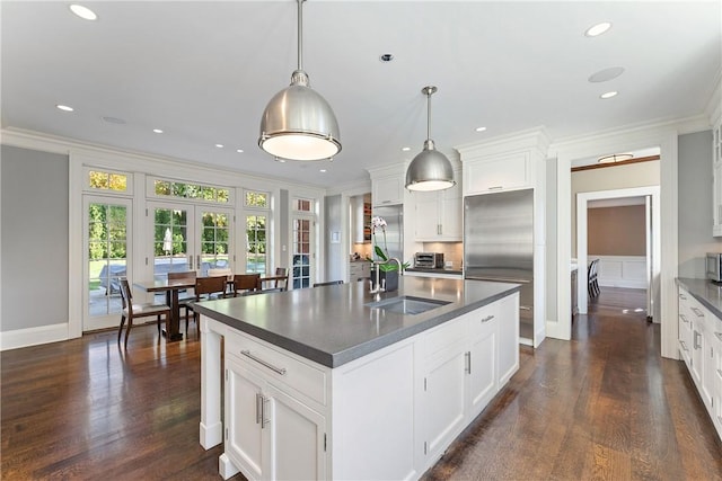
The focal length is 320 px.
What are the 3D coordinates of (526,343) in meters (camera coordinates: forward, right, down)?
(3.89, 2.02, 1.25)

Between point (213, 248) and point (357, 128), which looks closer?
point (357, 128)

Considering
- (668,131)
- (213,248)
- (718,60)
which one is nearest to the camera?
(718,60)

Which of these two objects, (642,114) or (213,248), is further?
(213,248)

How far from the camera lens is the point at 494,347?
241 centimetres

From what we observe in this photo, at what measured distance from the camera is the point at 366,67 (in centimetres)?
240

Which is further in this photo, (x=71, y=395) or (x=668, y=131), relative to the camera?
(x=668, y=131)

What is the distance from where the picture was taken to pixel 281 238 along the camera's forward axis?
6707mm

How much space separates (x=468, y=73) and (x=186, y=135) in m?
3.36

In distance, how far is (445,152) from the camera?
4734mm

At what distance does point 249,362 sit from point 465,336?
1.28 meters

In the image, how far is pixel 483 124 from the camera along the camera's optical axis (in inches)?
141

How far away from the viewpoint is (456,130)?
3.77 metres

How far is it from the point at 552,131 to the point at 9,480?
5322 mm

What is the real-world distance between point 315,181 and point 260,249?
185 centimetres

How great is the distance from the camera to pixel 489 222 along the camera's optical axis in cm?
419

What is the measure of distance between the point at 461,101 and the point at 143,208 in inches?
189

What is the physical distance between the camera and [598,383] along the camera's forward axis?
282 centimetres

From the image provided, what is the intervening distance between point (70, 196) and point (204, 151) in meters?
1.79

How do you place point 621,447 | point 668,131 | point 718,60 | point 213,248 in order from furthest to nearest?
point 213,248 > point 668,131 > point 718,60 > point 621,447

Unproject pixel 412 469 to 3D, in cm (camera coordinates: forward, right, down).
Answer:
(154, 25, 111)

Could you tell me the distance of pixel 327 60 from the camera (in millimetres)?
2318

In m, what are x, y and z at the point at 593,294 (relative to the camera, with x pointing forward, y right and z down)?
(7.15, 5.23, 1.22)
